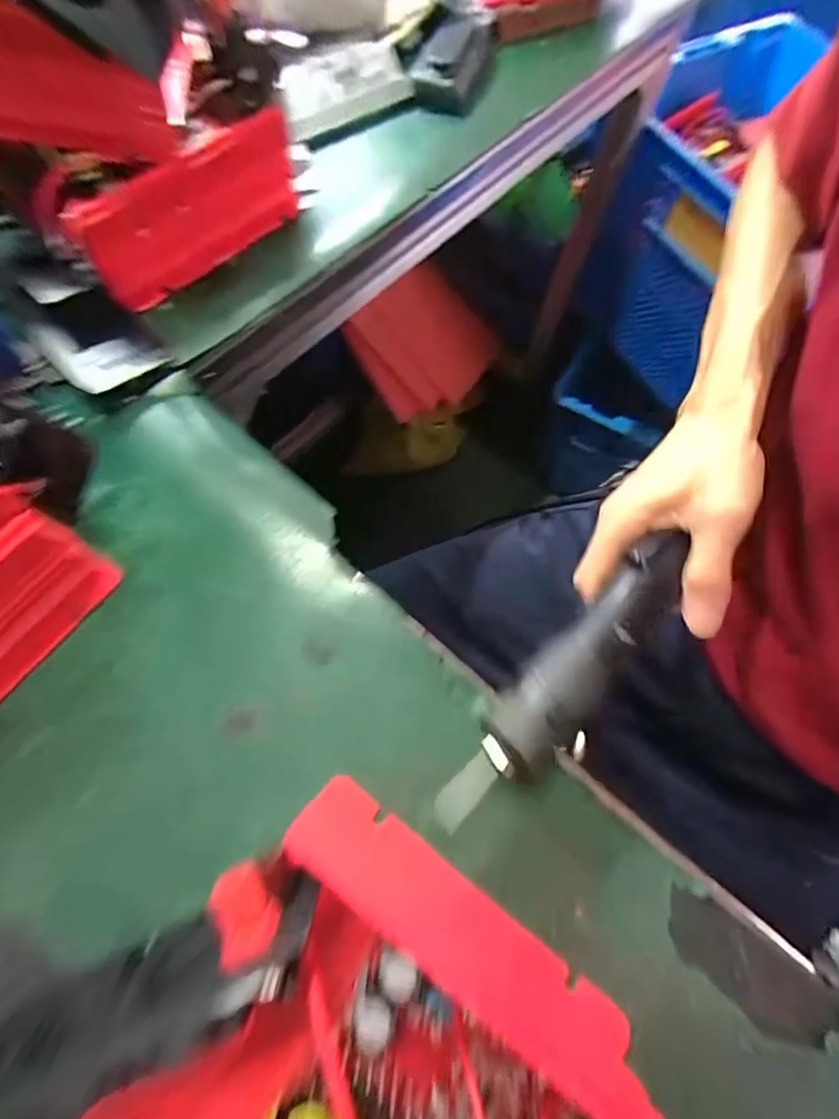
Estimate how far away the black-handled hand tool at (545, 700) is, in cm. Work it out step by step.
Edges: (690, 542), (434, 819)
Physical size across the view ≈ 19.3 cm
Size in the image = √((690 − 434)² + (819 − 542)²) = 377 px
Focal length ≈ 460 px
Distance = focal length × physical size ÷ size in the image = 460 × 19.3 ÷ 377 = 23.5 cm
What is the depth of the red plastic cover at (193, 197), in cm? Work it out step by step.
Edges: (62, 233), (286, 123)
Physical size across the view ≈ 16.8 cm
Size in the image = √((286 − 62)² + (233 − 123)²) = 250 px
Distance = focal length × physical size ÷ size in the image = 460 × 16.8 ÷ 250 = 30.9 cm
